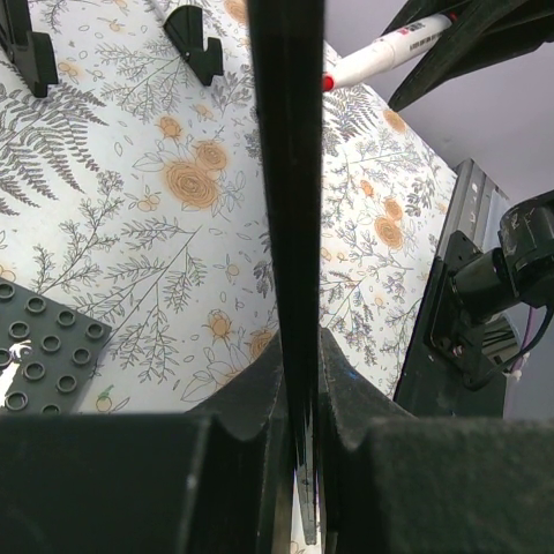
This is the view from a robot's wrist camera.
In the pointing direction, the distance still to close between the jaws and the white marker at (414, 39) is 6.8 centimeters.
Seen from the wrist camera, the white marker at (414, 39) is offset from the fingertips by 3.4 centimeters right.
